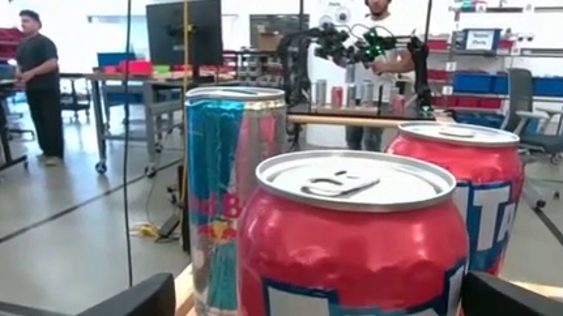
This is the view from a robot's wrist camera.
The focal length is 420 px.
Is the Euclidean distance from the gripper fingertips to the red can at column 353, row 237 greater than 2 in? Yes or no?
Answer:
No.
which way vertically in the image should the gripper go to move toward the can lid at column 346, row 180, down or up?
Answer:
Up.
